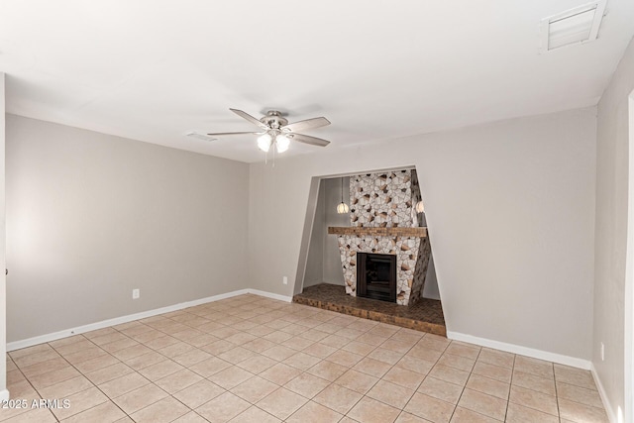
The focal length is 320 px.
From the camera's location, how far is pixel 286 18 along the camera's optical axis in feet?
5.68

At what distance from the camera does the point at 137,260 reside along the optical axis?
14.7 feet

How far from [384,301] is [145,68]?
14.7ft

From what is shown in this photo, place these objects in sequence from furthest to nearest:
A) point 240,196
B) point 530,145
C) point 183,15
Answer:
1. point 240,196
2. point 530,145
3. point 183,15

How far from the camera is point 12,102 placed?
3055 millimetres

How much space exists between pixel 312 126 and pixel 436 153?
188 cm

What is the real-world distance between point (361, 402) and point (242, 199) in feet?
14.0

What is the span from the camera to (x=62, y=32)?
1.89m

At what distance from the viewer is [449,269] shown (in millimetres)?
3854

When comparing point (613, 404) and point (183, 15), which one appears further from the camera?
point (613, 404)

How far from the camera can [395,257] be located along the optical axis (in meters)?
5.03

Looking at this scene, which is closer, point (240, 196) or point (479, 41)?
point (479, 41)

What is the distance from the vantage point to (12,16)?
5.74 ft

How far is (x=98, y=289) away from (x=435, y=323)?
437 centimetres

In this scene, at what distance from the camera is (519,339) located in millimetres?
3375

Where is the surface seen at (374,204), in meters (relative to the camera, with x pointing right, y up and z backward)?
(0.96, 0.12, -5.25)

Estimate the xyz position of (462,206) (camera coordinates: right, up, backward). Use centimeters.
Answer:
(172, 6, -374)

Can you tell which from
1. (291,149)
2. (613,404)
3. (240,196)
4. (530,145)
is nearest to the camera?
(613,404)

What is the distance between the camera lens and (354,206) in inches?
216

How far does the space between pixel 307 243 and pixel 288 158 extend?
1.52m

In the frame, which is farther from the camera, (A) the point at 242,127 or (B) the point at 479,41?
(A) the point at 242,127

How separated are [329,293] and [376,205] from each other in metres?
1.81

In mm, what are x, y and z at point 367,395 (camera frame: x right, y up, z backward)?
(411, -1515, -2592)
